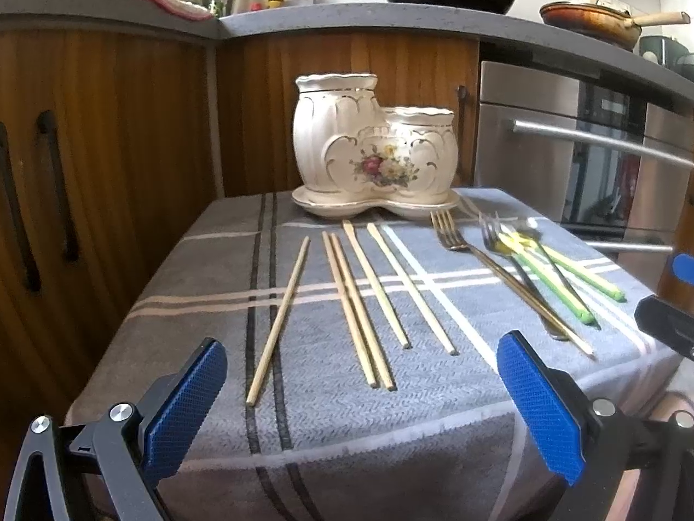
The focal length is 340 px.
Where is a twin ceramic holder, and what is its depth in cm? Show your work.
Pixel: (374, 151)
Endpoints: (293, 145), (457, 146)
Span in pixels = √((457 - 293)² + (146 - 145)²) = 164 px
Physical span ≈ 16.8 cm
Depth = focal length × physical span / span in pixels = 340 × 16.8 / 164 = 34.8 cm
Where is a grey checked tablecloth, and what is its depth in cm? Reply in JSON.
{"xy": [308, 430], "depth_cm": 13.2}
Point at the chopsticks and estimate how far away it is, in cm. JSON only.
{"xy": [357, 304], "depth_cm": 21.6}
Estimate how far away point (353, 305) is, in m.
0.217
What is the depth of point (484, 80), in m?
0.499
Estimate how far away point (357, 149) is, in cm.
31.6
